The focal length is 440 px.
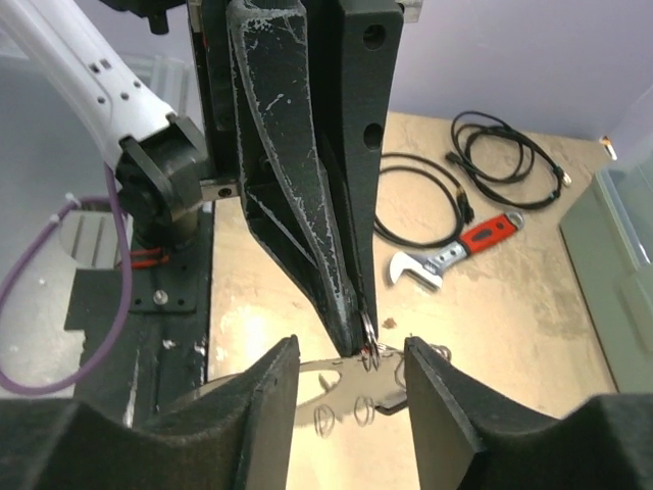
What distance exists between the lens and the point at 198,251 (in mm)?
504

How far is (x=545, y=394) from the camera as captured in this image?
1.660 ft

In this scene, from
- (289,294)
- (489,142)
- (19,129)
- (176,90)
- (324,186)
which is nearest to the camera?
(324,186)

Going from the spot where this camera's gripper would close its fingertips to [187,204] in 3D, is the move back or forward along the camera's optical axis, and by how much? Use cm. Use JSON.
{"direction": "forward", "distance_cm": 26.2}

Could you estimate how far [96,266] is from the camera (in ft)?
1.550

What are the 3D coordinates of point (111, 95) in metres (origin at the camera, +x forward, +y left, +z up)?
(0.383, 0.179, 0.125)

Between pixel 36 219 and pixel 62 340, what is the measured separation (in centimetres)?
14.4

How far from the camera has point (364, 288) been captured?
0.542ft

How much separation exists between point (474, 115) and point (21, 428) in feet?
2.674

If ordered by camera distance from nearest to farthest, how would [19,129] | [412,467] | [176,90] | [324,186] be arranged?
[324,186]
[412,467]
[19,129]
[176,90]

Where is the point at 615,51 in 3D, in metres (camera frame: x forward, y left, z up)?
(0.688, -0.473, 0.316)

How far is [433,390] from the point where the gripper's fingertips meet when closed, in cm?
5.7

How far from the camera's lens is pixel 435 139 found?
71.4 cm

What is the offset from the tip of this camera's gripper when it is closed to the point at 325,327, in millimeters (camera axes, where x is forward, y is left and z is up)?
(30, 8, 5)

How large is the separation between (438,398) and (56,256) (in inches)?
19.10

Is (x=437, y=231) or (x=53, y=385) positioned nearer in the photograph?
(x=53, y=385)

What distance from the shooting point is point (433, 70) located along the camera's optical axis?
68.6 cm

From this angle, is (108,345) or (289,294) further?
(289,294)

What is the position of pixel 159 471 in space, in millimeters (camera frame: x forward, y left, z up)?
(47, 17, -24)

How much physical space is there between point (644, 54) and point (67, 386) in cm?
91.8

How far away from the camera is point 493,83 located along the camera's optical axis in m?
0.713

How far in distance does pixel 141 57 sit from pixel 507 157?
590 millimetres

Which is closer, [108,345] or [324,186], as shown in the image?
[324,186]

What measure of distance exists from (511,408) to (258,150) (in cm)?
13.1

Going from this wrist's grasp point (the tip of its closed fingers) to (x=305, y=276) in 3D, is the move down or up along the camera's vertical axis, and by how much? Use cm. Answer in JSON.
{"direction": "up", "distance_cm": 2.5}

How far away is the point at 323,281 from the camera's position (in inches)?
6.53

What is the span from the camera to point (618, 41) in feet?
2.211
